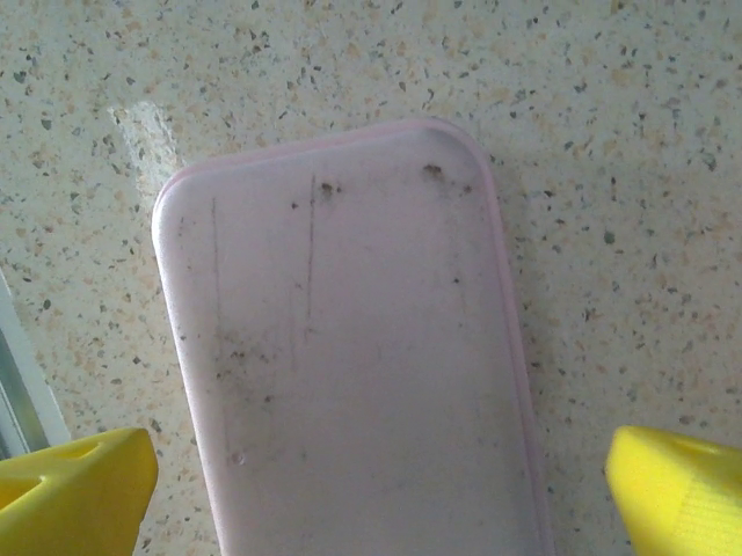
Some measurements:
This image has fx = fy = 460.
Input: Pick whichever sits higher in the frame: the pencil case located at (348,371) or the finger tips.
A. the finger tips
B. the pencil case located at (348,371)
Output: B
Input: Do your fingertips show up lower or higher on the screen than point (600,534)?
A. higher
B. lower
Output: A
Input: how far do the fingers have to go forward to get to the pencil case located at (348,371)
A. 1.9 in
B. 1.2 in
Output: B
